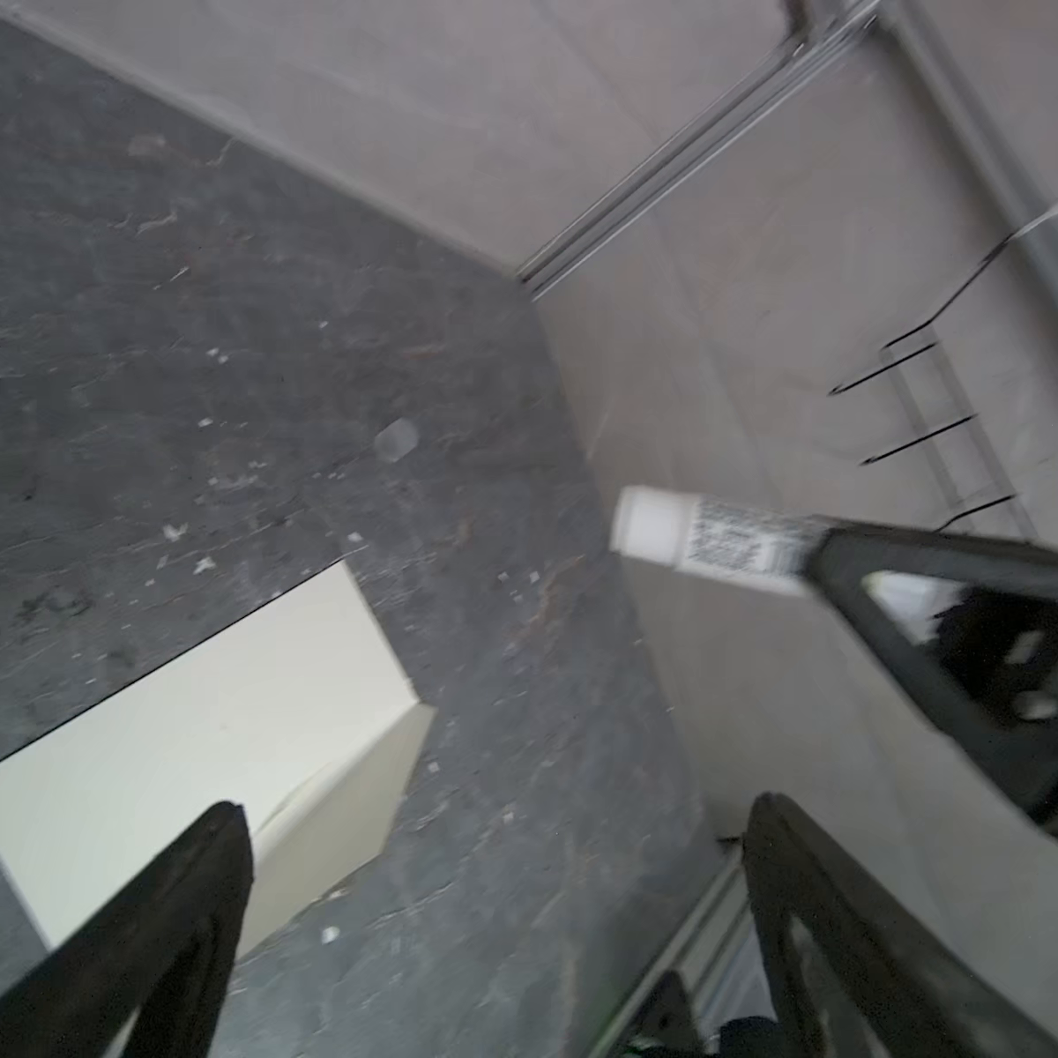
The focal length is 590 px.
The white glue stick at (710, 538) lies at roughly 0.188 m from the camera.
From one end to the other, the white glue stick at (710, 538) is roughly 0.059 m.
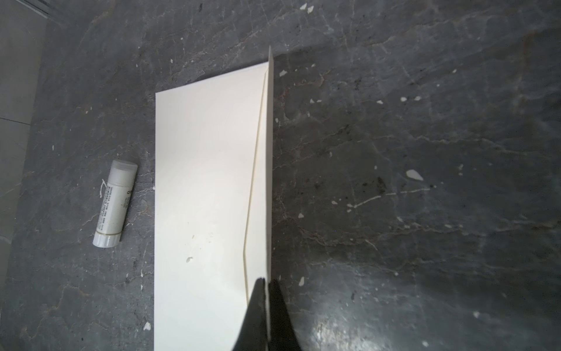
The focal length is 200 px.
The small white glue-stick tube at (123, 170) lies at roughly 0.230 m from the camera.
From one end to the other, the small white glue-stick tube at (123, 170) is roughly 0.099 m.
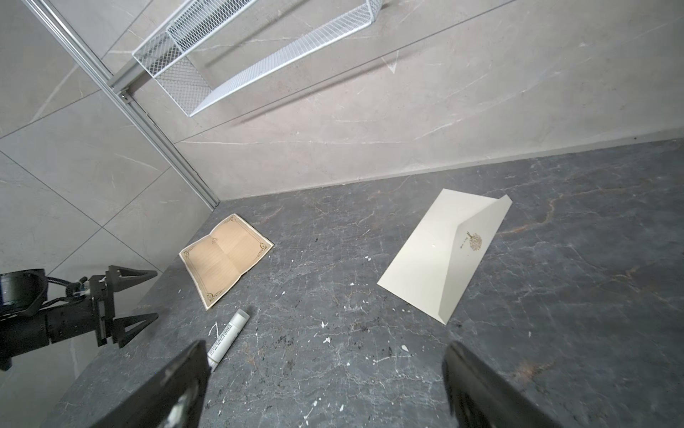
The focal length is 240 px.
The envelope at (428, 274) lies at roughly 0.356 m from the camera.
